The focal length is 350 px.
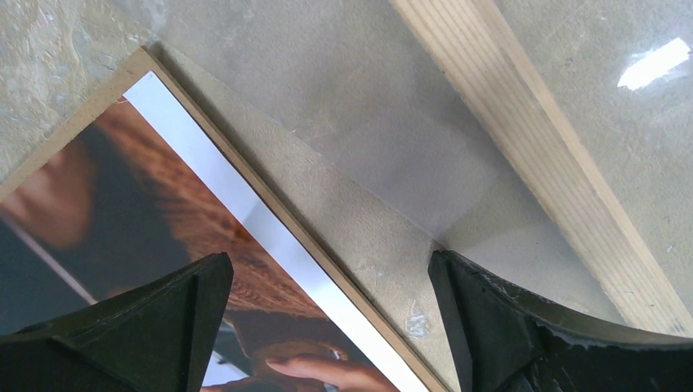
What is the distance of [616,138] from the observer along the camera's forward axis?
114 millimetres

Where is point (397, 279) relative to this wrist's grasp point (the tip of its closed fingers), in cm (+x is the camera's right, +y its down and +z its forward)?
(2.9, 1.2, 1.3)

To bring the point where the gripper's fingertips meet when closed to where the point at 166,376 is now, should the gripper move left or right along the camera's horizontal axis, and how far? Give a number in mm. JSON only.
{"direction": "left", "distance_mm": 44}

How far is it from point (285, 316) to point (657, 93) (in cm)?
17.4

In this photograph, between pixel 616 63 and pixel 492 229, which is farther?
pixel 492 229

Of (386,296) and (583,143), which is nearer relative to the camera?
(583,143)

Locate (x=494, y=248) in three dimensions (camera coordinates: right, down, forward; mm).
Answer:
(58, 20, 144)

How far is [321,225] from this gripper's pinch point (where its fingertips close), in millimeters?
15

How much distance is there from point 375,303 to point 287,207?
0.067 metres

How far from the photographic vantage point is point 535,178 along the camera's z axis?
0.386ft

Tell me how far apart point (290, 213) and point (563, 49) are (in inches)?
4.35

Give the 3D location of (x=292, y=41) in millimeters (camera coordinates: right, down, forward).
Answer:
(-19, -50, 111)

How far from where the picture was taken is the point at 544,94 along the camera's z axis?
0.343 ft

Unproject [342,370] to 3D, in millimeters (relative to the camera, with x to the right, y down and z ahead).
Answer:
(-6, 98, 200)

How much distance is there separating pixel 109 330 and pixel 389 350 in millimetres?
141

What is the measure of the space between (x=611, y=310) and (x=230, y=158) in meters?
0.174

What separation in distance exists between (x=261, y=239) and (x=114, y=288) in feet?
0.331

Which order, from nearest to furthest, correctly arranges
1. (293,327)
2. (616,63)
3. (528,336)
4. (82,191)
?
(528,336) < (616,63) < (82,191) < (293,327)

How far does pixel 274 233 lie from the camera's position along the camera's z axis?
0.491 ft

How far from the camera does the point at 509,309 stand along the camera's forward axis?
0.086 metres

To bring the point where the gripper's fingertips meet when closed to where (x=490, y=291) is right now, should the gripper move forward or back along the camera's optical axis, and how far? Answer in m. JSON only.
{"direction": "back", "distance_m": 0.050}

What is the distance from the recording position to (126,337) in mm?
80

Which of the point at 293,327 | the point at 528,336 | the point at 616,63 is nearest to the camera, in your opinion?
the point at 528,336

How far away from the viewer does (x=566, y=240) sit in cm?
12.9

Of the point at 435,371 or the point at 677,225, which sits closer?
the point at 677,225

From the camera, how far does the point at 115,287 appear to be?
18.7 centimetres

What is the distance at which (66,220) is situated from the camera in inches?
6.44
